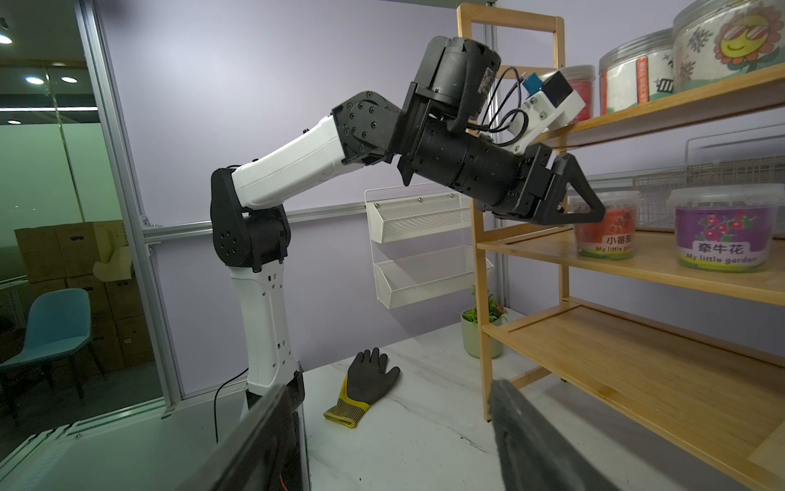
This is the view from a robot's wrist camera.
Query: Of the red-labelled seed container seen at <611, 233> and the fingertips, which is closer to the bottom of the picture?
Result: the fingertips
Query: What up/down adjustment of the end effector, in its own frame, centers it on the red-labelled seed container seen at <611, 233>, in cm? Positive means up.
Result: -4.6
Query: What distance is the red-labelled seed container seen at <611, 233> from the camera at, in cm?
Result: 31.3
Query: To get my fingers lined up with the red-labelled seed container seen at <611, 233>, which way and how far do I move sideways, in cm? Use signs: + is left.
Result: -25.2
